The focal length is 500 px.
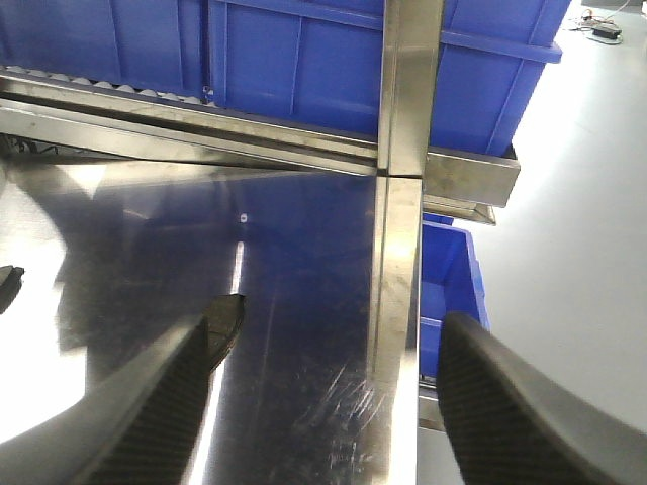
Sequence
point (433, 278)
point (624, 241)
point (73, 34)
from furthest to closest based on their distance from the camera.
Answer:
point (624, 241) > point (433, 278) > point (73, 34)

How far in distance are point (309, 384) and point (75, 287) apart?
260 millimetres

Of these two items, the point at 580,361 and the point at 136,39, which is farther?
the point at 580,361

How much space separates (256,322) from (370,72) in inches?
14.86

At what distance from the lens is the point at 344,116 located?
70.3cm

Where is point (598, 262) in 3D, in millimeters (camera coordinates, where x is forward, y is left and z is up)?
(1834, -1010, -132)

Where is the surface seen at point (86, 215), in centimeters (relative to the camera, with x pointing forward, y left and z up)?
(60.0, 28.2, 1.2)

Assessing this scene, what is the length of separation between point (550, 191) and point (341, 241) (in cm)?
195.1

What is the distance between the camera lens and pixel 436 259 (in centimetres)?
133.3

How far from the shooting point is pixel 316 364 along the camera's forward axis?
16.44 inches

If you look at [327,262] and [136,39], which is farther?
[136,39]

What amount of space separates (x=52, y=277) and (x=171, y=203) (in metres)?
0.167

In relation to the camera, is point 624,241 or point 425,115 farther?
point 624,241

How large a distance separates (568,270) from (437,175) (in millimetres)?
1220

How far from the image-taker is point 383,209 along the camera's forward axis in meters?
0.604

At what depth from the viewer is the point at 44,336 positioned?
44.3 cm

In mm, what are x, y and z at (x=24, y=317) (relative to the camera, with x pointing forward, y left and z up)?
(462, 273, -84)

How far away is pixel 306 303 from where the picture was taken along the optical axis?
1.569 feet

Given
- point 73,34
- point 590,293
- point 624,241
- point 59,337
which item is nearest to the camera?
point 59,337

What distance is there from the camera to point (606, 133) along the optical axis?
8.748 feet

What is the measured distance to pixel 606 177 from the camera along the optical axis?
2318mm

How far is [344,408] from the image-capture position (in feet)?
1.258

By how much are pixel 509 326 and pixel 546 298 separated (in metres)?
0.202
